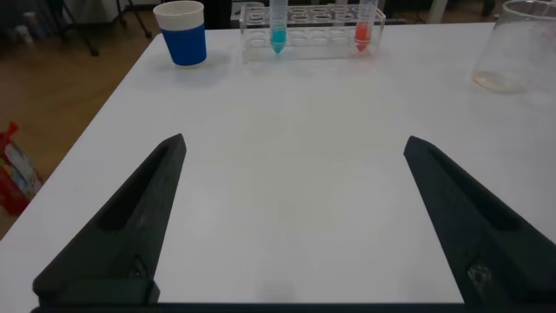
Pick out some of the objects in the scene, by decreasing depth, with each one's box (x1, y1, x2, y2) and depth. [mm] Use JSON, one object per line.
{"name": "clear plastic tube rack", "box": [240, 4, 386, 63], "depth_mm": 545}
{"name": "test tube with red liquid", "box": [354, 0, 378, 51], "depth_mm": 480}
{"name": "test tube with blue liquid", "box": [270, 0, 288, 54], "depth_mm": 450}
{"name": "blue and white paper cup", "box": [154, 1, 207, 66], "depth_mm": 421}
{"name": "clear glass beaker", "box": [473, 0, 556, 93], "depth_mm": 368}

